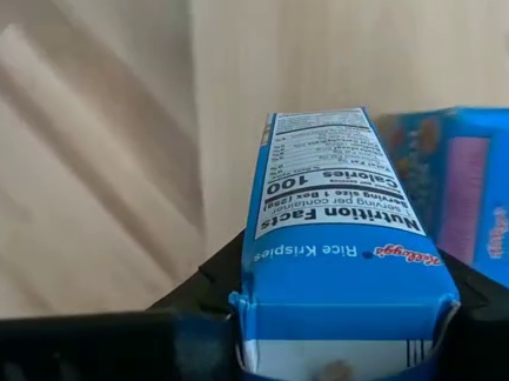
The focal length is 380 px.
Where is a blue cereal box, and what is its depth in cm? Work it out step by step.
Position in the image: (339, 221)
Opposite edges: (243, 246), (435, 246)
Size in the image = 435 - 243 = 192 px
True size ~ 3.7 cm
Distance from the camera = focal length * true size / size in the image = 380 * 3.7 / 192 = 7.3 cm
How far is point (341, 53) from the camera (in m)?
0.240
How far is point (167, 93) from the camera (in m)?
0.285
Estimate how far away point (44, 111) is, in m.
0.286
